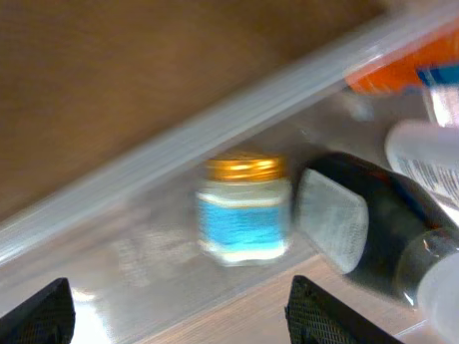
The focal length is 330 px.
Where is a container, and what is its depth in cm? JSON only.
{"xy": [245, 188], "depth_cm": 16.2}
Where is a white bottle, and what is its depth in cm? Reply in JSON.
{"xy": [449, 158], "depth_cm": 14.2}
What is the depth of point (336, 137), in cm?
19.0
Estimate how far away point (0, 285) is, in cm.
20.0
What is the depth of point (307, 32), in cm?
17.4
